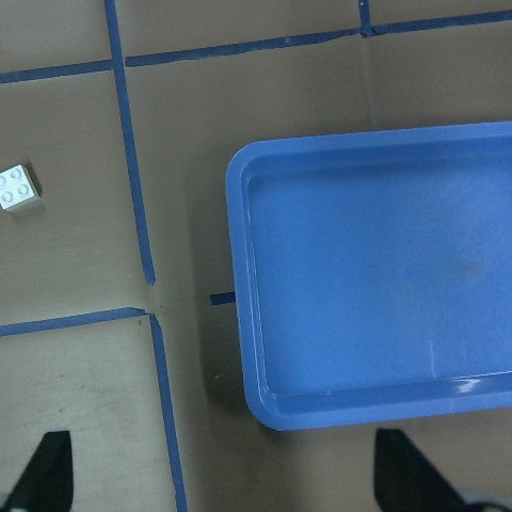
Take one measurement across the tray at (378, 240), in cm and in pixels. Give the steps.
Real span ~ 26.3 cm
Edge pixels: (373, 132), (398, 417)
Apparent span = sqrt((398 - 373)**2 + (417 - 132)**2) = 286 px
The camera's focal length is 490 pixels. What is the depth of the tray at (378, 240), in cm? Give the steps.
Distance = focal length * real span / apparent span = 490 * 26.3 / 286 = 45.1 cm
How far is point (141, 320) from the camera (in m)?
0.480
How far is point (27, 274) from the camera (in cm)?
47.8
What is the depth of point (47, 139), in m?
0.479
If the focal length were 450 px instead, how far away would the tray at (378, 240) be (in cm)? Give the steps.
Distance = focal length * real span / apparent span = 450 * 26.3 / 286 = 41.4 cm
